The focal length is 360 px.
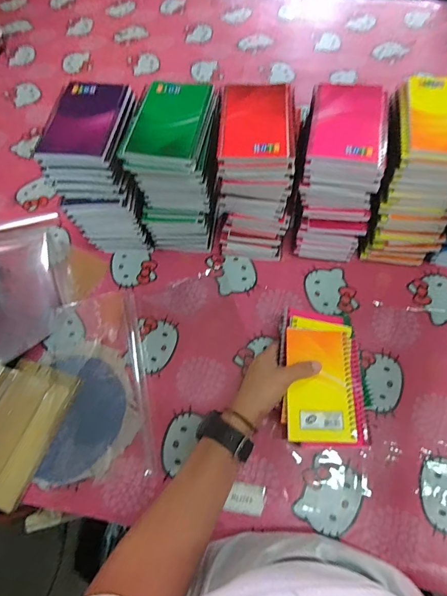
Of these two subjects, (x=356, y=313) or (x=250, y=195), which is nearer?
(x=250, y=195)

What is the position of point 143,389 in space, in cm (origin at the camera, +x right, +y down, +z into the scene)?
(-10.7, 12.4, 50.4)

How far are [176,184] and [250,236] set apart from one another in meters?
0.143

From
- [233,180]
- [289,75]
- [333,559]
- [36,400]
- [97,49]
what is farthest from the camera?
[97,49]

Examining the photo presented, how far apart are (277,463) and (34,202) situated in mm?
609

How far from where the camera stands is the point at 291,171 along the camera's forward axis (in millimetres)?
409

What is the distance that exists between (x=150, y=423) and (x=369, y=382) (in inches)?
11.76

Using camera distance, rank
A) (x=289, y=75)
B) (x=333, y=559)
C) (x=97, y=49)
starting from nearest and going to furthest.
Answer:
(x=333, y=559) → (x=289, y=75) → (x=97, y=49)

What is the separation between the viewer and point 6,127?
30.14 inches

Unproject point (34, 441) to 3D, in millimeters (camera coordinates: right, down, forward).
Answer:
(-239, 182, 487)

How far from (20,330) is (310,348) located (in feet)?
1.281

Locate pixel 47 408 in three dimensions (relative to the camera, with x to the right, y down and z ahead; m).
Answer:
(-0.230, 0.145, 0.499)

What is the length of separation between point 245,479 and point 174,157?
39.5 cm

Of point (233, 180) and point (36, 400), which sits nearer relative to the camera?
point (233, 180)

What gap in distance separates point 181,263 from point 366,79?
597mm

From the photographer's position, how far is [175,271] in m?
0.583

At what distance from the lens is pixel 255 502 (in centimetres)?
43.4

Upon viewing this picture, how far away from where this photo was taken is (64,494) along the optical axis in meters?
0.466

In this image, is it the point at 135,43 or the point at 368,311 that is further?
the point at 135,43

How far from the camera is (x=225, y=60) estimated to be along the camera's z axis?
2.653 feet

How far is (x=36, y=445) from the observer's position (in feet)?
1.591

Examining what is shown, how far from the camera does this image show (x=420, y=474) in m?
0.425

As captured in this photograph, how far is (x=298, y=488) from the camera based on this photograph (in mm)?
436
